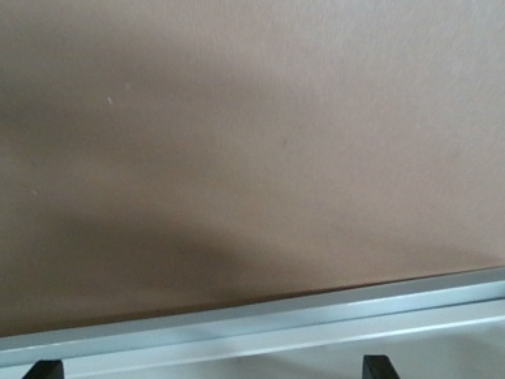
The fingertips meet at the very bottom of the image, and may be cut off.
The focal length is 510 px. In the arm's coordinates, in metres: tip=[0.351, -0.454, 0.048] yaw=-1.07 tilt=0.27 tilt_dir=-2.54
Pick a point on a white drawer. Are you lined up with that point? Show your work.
White drawer: pixel (219, 319)
Going straight down, the gripper lands at: (220, 277)
Error right in the image ≈ 0.000 m
Error up in the image ≈ -0.010 m
Image right, in the arm's axes = (cos(yaw), sin(yaw)) = (cos(-1.07), sin(-1.07)) = (0.480, -0.877)
Image up, in the arm's axes = (-sin(yaw), cos(yaw)) = (0.877, 0.480)
Move = error right * image right + error up * image up = 0.000 * (0.480, -0.877) + (-0.010) * (0.877, 0.480) = (-0.009, -0.005) m
New position = tip + move = (0.351, -0.454) + (-0.009, -0.005) = (0.342, -0.459) m
Distance to move = sqrt((-0.009)^2 + (-0.005)^2) = 0.010 m
Lined up (within 0.02 m)? 0.010 < 0.02, so yes
